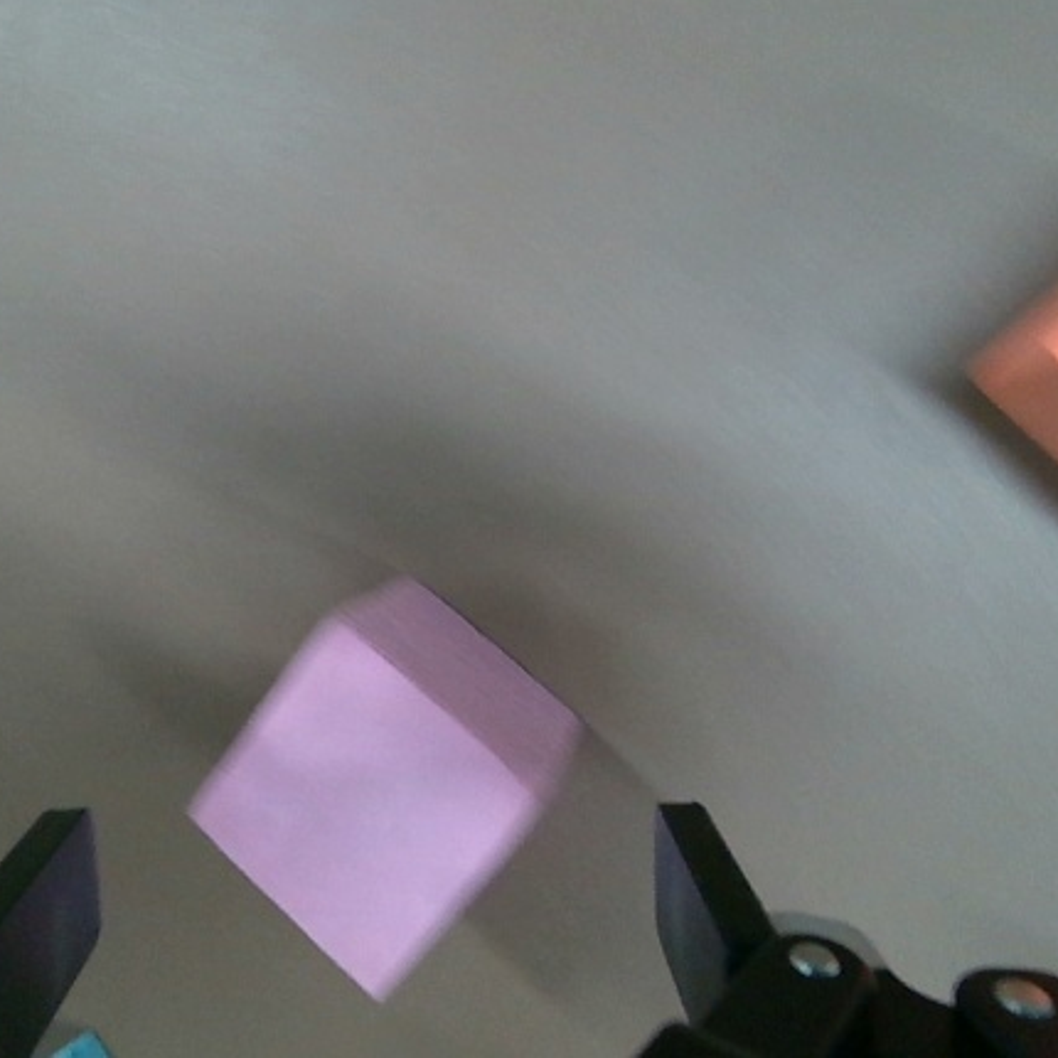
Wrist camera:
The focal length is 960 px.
The pink matte foam cube seen at (399,761): how wide? I need it in mm.
60
